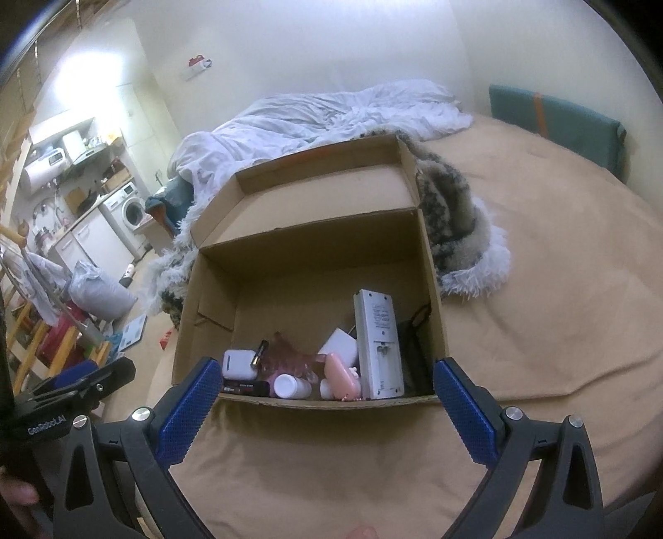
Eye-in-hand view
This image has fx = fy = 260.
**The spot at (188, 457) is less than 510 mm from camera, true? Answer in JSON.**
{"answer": true}

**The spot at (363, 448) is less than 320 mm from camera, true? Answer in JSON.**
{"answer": true}

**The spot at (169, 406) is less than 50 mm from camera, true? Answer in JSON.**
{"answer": false}

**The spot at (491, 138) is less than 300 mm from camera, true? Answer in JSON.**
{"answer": false}

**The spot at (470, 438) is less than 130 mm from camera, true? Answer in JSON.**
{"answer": true}

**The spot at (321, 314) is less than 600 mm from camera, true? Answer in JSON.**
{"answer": true}

